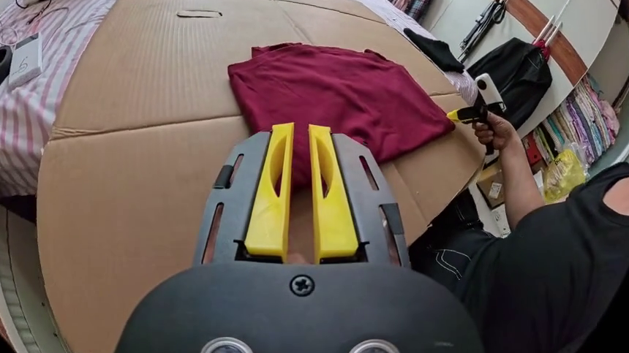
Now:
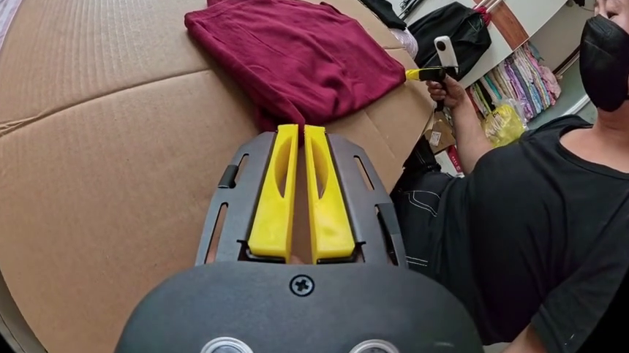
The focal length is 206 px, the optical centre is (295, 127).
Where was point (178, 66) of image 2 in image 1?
[217, 110]
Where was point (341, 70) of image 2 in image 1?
[372, 120]
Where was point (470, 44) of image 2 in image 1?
[531, 84]
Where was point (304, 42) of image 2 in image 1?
[337, 92]
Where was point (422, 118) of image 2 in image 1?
[467, 168]
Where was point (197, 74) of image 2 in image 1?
[232, 118]
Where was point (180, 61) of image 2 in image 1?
[219, 106]
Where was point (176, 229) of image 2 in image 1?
[184, 237]
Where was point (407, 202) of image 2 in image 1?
[434, 261]
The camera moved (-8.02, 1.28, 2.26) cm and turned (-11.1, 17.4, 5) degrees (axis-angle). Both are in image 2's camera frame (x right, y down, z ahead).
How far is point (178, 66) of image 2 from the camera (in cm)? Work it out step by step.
In image 1: (217, 110)
Lens distortion: too large to triangulate
Depth by eye ≈ 28.9 cm
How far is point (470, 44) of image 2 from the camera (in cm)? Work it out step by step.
In image 1: (531, 84)
Lens distortion: too large to triangulate
Depth by eye ≈ 190.9 cm
